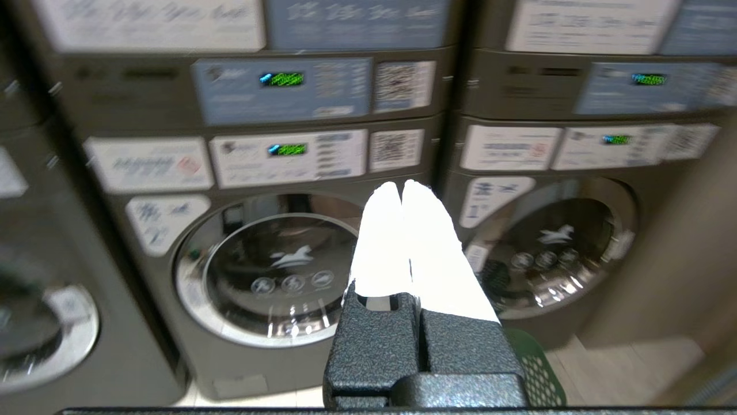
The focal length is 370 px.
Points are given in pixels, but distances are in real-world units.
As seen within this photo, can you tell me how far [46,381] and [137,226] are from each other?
1.972ft

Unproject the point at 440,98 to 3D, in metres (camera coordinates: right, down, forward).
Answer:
(0.141, -0.217, 0.740)

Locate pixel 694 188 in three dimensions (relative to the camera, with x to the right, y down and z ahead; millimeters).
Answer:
(897, -56, 1021)

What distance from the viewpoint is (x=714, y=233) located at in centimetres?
116.9

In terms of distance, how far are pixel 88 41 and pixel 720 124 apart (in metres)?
1.290

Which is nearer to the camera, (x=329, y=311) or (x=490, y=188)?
(x=490, y=188)

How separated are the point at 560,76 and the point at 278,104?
1.751 feet

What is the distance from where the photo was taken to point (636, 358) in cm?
155.0

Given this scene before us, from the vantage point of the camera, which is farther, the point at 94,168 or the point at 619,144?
the point at 619,144

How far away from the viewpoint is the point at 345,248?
939 mm

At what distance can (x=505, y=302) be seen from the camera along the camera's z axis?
1.183 metres

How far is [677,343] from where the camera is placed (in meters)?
1.632

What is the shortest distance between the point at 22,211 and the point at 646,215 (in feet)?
4.892

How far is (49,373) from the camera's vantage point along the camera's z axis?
959mm

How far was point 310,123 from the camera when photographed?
2.257 ft

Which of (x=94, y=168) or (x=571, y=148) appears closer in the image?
(x=94, y=168)

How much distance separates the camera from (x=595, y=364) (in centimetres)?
151.5

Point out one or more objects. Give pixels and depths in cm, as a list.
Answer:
- basket (535,368): 118.8 cm
